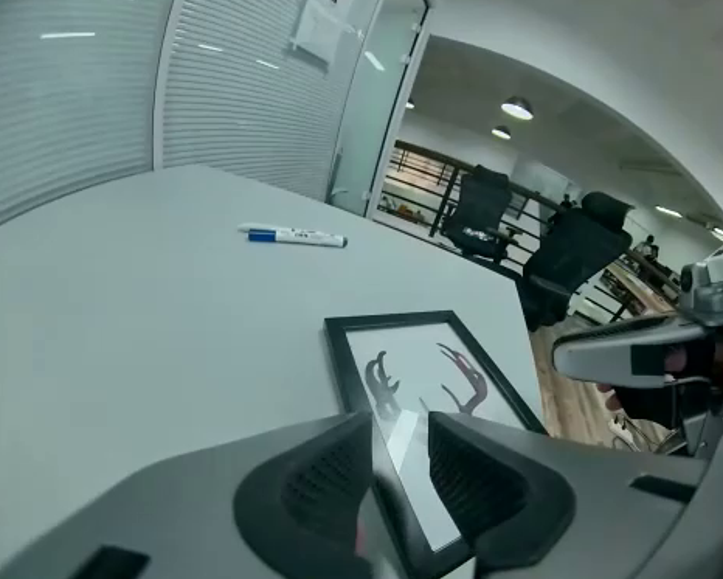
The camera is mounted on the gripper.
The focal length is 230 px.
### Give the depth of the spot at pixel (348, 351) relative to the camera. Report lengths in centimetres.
about 19.1 centimetres

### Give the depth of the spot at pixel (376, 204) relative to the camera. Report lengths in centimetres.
about 261.9 centimetres

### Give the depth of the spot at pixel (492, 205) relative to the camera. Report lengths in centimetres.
about 190.5 centimetres

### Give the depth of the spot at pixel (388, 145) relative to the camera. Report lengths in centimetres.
about 218.2 centimetres

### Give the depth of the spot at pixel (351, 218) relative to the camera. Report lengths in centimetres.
about 49.4 centimetres

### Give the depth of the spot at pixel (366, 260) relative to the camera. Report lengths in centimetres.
about 35.7 centimetres

